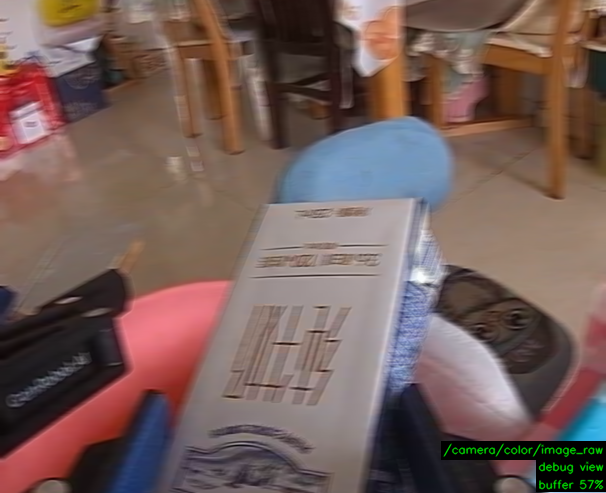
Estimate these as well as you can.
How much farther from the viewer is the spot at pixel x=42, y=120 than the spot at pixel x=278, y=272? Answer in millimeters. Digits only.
2272
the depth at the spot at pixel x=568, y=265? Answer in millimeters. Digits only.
1010
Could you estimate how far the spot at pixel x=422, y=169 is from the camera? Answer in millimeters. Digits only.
569
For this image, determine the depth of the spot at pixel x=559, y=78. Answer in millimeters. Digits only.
1046
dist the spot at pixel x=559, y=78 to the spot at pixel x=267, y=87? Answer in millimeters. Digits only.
974
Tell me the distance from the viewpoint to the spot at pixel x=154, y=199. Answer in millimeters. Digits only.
1537
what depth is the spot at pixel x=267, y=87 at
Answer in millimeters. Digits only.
1611
